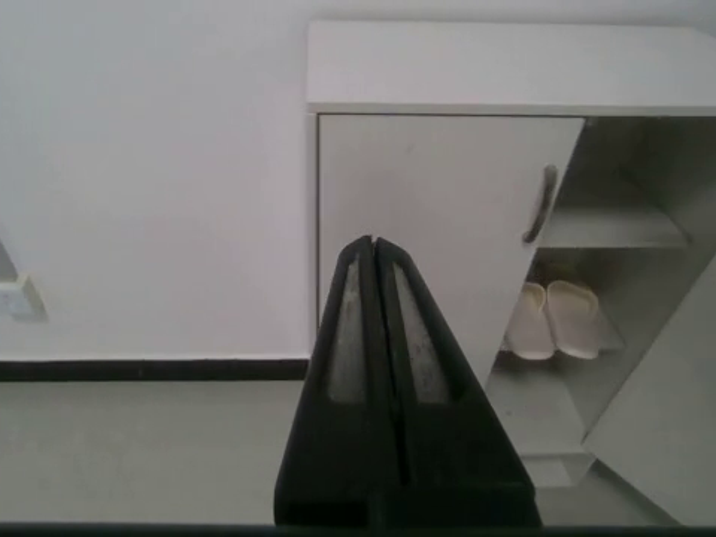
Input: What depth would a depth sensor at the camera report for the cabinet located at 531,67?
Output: approximately 50 cm
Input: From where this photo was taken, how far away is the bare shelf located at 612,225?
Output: approximately 67 cm
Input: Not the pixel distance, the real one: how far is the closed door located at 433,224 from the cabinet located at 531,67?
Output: approximately 18 cm
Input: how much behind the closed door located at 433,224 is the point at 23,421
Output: approximately 47 cm
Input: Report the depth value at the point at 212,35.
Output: approximately 63 cm
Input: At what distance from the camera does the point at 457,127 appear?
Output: approximately 44 cm
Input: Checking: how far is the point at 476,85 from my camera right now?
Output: approximately 45 cm
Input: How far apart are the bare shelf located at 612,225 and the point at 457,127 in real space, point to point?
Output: approximately 35 cm
